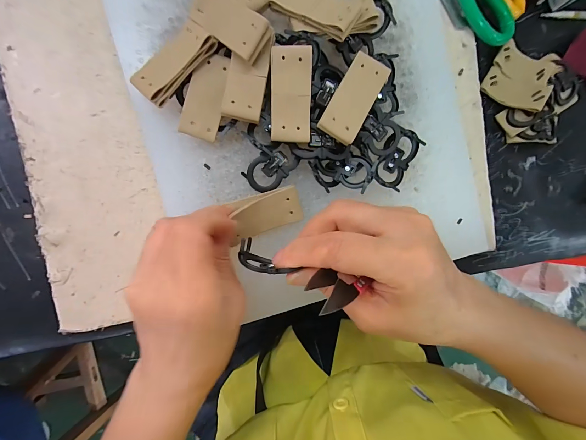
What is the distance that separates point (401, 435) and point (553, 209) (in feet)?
0.947

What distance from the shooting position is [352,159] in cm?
22.8

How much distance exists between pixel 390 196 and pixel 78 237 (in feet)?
0.840

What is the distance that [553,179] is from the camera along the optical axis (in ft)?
1.013

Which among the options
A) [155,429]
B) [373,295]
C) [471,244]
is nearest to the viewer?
[373,295]

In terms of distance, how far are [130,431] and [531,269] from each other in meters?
0.999

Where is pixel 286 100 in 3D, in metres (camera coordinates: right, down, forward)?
(-0.004, -0.084, 0.197)

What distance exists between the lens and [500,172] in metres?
0.295

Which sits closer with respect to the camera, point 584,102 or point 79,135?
point 79,135

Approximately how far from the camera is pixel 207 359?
0.173m

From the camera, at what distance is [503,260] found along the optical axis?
0.307 meters

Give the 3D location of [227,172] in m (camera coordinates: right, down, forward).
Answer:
(-0.051, -0.037, 0.218)

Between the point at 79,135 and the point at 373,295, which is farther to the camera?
the point at 79,135

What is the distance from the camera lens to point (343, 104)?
20.3cm

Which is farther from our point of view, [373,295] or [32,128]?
[32,128]

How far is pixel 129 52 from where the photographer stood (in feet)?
0.678

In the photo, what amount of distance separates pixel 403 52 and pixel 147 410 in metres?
0.322

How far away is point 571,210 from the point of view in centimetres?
31.7

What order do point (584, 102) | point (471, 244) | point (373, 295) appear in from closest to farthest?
point (373, 295) < point (471, 244) < point (584, 102)

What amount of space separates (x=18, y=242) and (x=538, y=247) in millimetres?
507

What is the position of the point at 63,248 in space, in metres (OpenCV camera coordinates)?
(-0.183, 0.022, 0.224)

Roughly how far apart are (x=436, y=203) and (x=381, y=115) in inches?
3.57

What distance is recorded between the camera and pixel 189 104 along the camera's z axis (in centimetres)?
20.0
